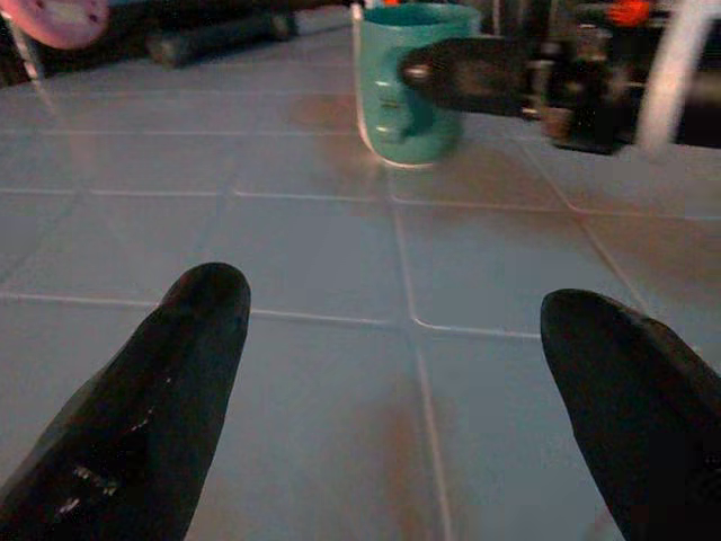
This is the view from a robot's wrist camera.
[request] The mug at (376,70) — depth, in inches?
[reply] Depth: 10.8 inches.
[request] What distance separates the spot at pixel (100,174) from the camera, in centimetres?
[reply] Maybe 33.0 centimetres.
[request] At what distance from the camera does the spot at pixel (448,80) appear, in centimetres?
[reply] Maybe 20.5 centimetres.
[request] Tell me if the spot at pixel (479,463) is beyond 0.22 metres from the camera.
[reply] no
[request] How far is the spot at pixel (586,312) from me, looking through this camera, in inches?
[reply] About 3.5 inches.
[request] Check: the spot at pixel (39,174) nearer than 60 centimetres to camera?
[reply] yes
